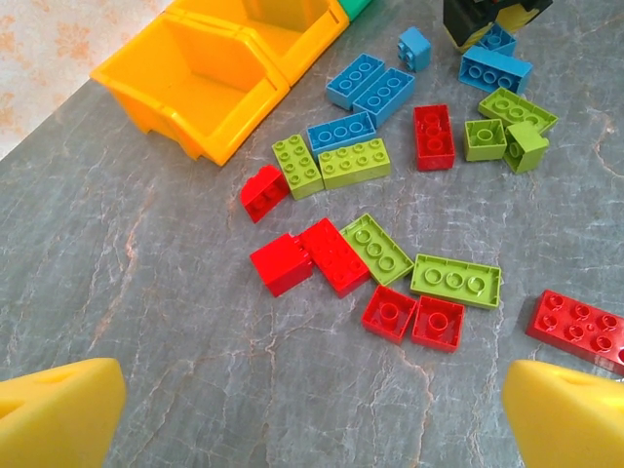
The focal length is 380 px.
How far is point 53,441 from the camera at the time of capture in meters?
0.070

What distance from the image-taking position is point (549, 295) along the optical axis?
271mm

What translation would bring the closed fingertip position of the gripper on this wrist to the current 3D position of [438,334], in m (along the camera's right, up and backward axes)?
(0.094, -0.038, -0.183)

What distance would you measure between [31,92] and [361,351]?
1.824 ft

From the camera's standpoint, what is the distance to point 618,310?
0.275 metres

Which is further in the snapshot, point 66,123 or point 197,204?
point 66,123

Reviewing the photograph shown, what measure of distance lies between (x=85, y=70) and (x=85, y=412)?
2.064ft

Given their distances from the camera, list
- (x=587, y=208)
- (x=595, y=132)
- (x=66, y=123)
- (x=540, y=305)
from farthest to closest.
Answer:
1. (x=66, y=123)
2. (x=595, y=132)
3. (x=587, y=208)
4. (x=540, y=305)

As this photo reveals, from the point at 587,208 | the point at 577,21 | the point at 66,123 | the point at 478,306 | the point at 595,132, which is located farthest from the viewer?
the point at 66,123

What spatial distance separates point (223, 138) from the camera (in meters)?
0.382

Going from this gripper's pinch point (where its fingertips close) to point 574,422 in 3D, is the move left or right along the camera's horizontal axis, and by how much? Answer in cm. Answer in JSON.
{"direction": "right", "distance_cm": 4.8}

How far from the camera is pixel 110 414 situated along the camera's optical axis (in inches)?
3.53

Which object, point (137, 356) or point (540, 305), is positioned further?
point (137, 356)

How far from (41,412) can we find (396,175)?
341 millimetres

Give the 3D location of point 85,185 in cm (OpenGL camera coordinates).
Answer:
(-26.0, 5.8, -44.5)

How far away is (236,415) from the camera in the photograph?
29.0cm

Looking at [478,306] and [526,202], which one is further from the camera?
[526,202]

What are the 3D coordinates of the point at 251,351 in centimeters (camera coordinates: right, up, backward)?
(-4.6, -9.5, -31.2)

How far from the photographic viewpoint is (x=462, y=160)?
1.187 feet

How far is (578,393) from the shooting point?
0.072 meters

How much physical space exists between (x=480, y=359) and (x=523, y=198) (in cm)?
14.7

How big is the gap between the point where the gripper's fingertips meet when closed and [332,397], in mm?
210

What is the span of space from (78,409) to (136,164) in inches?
16.36

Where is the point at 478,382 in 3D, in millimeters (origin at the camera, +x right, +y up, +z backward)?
(121, -105, -270)

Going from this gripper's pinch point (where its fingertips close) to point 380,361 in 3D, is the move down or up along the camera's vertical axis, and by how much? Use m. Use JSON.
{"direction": "down", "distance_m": 0.061}

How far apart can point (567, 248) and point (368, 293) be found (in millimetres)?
163

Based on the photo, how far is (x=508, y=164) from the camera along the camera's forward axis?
348 mm
